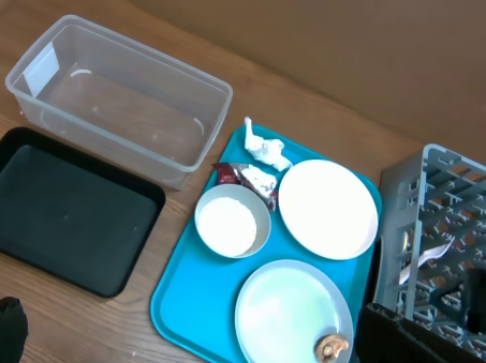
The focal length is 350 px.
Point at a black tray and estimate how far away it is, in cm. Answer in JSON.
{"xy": [48, 205], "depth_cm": 53.9}
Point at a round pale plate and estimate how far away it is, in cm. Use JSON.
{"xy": [327, 209], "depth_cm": 62.0}
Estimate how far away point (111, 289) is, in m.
0.505
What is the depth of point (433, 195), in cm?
66.3
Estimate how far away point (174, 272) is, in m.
0.529
